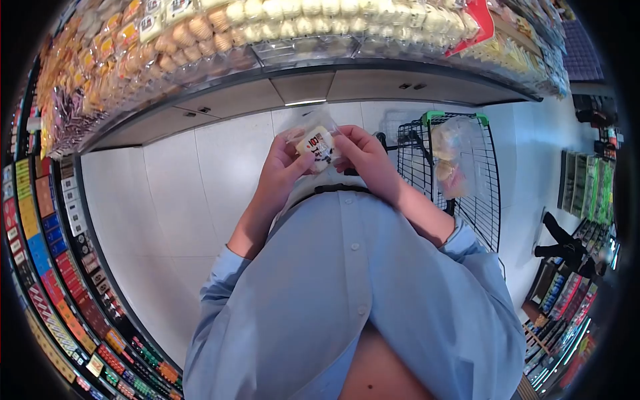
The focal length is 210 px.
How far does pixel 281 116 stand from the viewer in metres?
1.288

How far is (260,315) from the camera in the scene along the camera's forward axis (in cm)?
19.5

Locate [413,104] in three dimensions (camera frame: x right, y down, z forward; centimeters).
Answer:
(67.9, -64.9, 124.3)

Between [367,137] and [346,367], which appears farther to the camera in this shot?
[367,137]

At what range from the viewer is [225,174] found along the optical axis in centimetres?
135.5

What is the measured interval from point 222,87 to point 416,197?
878mm

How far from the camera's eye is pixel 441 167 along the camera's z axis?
865 mm

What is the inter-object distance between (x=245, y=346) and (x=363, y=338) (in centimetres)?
12.3

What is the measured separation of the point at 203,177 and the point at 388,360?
151.1 centimetres

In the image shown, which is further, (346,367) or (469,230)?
(469,230)

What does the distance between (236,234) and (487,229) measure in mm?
1071

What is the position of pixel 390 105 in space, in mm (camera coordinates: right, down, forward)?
(500, -619, 1244)

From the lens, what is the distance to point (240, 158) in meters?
1.351

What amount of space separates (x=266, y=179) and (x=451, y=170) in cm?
90.0

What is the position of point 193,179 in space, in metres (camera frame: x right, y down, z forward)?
(-0.924, -0.121, 1.331)

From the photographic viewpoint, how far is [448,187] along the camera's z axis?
876 millimetres

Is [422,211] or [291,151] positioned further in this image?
[291,151]

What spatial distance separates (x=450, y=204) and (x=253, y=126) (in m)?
1.372

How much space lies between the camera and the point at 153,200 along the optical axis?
1348mm

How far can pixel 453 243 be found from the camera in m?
0.300

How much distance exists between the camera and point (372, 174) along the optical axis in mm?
324
